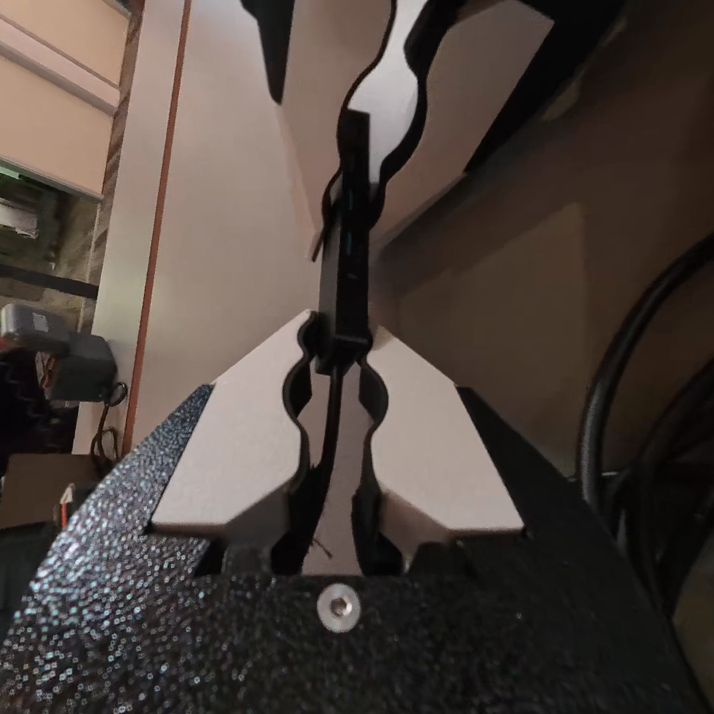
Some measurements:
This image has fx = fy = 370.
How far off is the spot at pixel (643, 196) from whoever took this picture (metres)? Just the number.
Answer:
0.108
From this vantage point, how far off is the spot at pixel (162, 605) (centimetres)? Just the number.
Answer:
4.8
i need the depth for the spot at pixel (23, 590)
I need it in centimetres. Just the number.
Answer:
22.5
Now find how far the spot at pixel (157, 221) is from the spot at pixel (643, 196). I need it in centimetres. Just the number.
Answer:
37.8
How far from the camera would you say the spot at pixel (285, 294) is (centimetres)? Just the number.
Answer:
20.3
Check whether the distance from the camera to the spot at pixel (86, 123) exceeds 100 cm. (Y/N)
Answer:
Y.
